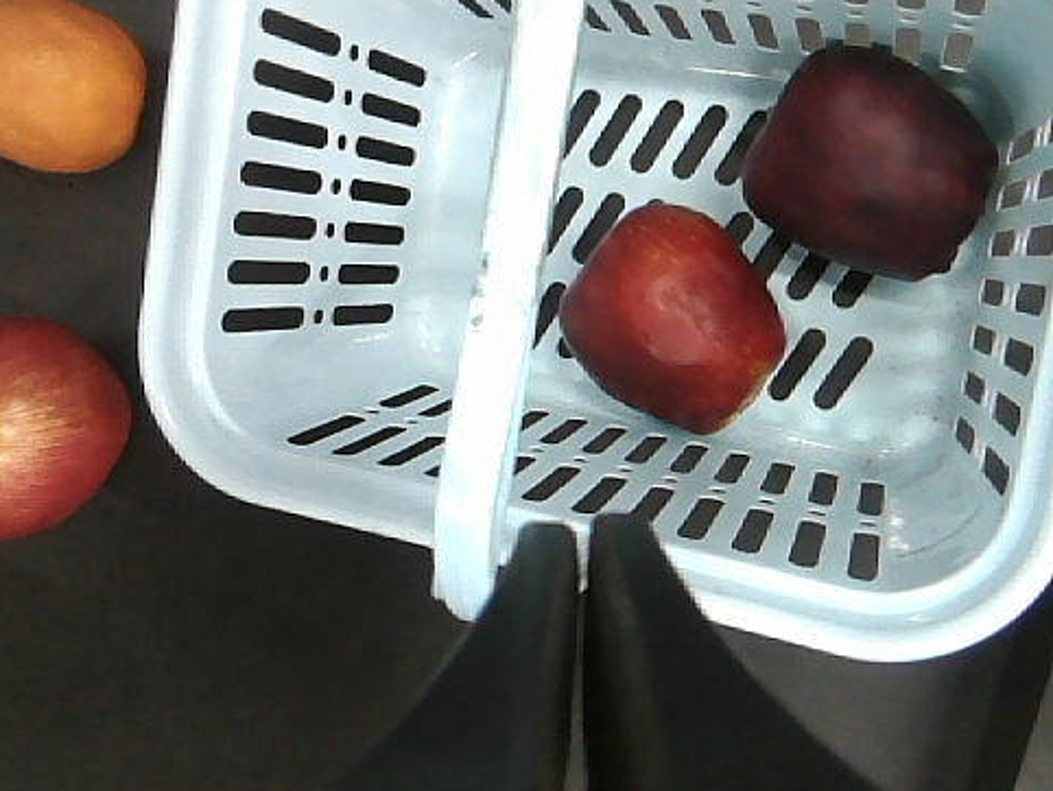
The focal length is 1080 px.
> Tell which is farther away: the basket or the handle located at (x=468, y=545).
basket
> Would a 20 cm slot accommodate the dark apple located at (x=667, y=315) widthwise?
yes
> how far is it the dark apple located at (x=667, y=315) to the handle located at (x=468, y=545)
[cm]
22.7
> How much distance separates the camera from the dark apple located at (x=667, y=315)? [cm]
36.3
